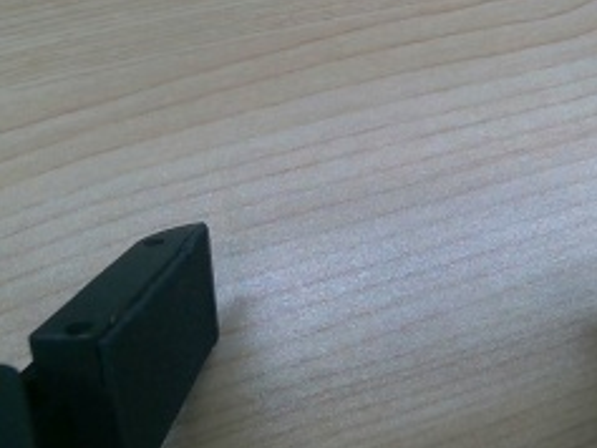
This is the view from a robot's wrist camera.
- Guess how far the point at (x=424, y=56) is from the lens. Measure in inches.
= 5
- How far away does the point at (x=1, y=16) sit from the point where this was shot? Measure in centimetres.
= 15
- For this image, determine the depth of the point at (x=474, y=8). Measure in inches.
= 6
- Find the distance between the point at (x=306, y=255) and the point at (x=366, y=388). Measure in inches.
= 1
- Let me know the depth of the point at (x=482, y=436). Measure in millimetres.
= 91
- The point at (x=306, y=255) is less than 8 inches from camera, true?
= yes
